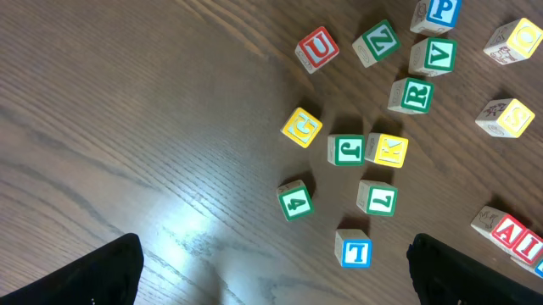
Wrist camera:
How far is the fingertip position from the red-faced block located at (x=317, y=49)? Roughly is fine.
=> Around 9 in.
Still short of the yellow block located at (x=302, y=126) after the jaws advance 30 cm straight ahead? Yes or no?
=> No.
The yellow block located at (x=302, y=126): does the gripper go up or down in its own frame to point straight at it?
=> Down.
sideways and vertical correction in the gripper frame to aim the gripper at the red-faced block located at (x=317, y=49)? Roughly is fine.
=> 2 in right / 2 in up.
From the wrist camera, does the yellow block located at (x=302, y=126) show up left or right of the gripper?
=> Right.
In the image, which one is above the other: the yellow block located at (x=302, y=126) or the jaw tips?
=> The yellow block located at (x=302, y=126).
